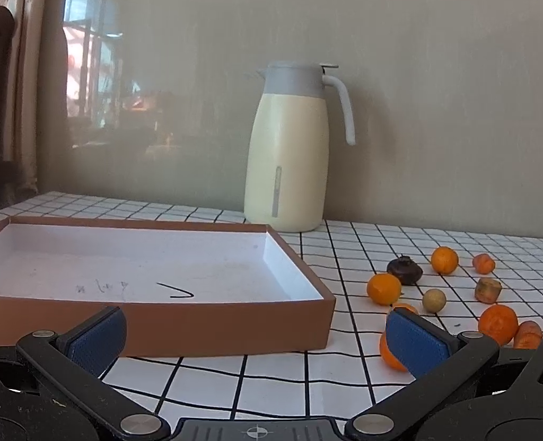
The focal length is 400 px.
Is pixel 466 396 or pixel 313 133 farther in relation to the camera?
pixel 313 133

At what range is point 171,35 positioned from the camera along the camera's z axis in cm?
70.8

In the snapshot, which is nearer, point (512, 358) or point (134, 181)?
point (512, 358)

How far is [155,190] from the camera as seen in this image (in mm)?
779

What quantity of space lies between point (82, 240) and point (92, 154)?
399 mm

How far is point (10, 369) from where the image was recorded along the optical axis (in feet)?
0.251

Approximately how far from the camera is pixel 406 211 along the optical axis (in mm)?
757

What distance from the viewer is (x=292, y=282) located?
396 millimetres

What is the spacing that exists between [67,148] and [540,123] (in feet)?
3.375

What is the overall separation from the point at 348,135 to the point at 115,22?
529mm

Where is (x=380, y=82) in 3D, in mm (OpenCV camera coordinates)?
(209, -262, 706)

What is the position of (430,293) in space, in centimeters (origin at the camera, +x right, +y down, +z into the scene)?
(16.7, 7.7, 38.7)

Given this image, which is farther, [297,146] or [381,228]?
[381,228]

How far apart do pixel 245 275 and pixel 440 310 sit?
223 millimetres

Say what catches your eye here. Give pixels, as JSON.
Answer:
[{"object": "box", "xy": [130, 320]}]

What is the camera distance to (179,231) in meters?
0.472

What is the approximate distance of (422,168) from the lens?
0.737m

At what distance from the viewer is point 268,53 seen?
70.7cm
